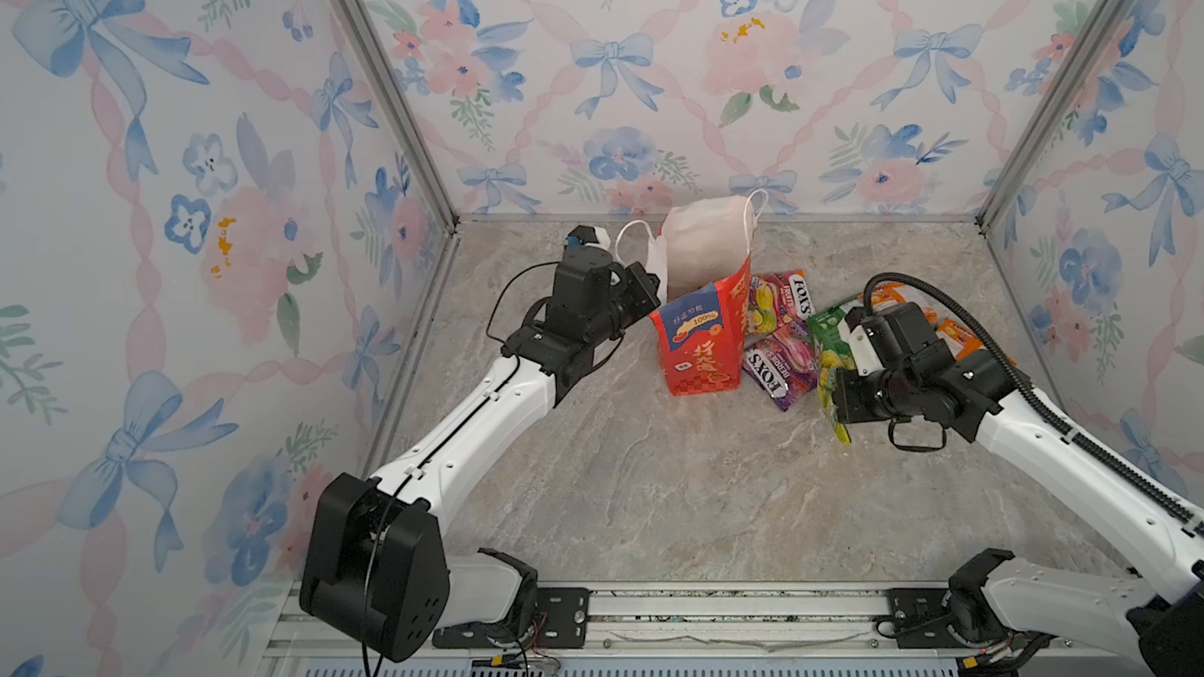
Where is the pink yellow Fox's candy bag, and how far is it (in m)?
(778, 301), 1.063 m
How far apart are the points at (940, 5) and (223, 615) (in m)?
1.304
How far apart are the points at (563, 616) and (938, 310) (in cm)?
82.3
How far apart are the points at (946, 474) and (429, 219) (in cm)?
110.2
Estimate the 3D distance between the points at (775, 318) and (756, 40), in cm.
48.9
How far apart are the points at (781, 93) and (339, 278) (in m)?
0.815
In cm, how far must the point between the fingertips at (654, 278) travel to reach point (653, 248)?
4.7
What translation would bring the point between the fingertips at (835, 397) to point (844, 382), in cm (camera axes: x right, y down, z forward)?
-1.5, -4.1, -10.1
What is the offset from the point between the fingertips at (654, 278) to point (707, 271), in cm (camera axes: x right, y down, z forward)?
8.5, -1.2, 19.1
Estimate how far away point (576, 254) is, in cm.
64.0
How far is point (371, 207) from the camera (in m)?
0.983
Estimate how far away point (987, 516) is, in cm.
84.6
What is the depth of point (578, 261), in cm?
62.4
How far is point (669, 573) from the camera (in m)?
0.795
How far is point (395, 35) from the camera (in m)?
0.949
